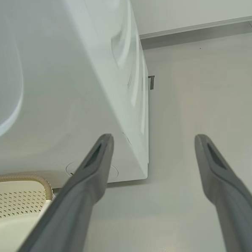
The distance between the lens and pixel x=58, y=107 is 27.5cm.
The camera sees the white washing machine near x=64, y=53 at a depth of 21.5cm.
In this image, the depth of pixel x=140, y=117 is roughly 44.8cm.
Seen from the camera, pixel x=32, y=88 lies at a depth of 25.2cm.
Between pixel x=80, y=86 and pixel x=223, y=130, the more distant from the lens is pixel x=223, y=130.
